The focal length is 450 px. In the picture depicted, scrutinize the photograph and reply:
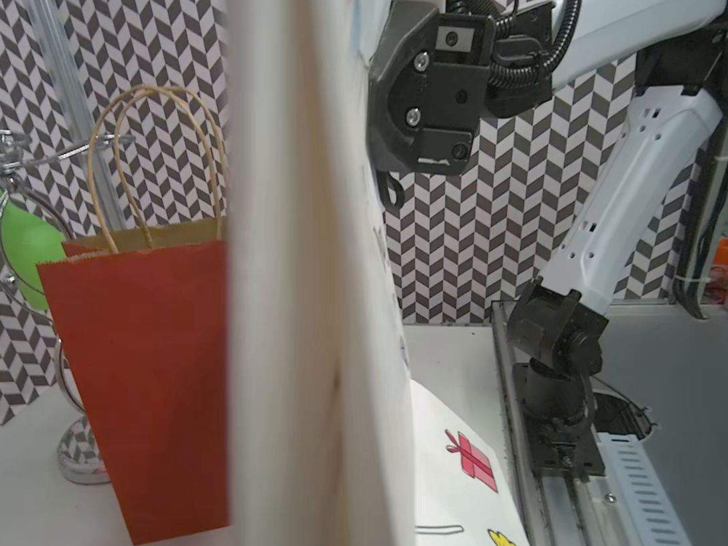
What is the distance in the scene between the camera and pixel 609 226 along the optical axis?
45.7cm

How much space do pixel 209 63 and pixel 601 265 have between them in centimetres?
62.5

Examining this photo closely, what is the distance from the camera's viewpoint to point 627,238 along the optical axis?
0.458m

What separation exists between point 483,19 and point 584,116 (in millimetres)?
534

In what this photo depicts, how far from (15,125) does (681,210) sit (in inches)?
39.40

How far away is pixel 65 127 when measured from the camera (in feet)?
2.494

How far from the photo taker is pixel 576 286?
0.458m

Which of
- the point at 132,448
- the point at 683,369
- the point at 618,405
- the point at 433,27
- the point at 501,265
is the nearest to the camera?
the point at 433,27

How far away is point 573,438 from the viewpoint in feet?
1.569

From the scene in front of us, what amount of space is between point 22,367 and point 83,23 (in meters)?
0.520

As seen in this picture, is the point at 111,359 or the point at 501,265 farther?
the point at 501,265

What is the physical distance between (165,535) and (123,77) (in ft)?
2.252

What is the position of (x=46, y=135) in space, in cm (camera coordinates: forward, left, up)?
(71.8, 51.7, 20.6)

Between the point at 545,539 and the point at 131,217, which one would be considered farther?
the point at 131,217

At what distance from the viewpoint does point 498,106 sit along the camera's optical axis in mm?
341

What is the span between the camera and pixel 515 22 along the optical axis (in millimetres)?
330

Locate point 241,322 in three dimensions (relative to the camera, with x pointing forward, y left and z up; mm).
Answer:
(60, 17, -7)

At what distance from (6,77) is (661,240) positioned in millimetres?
1006

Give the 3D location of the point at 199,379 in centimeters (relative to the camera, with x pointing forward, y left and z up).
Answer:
(36.1, 14.1, -8.7)

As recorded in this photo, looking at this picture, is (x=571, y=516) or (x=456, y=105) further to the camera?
(x=571, y=516)

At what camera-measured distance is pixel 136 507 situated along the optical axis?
0.376 m

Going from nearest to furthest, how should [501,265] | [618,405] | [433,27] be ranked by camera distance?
1. [433,27]
2. [618,405]
3. [501,265]

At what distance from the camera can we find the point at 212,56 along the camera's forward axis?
0.737 metres
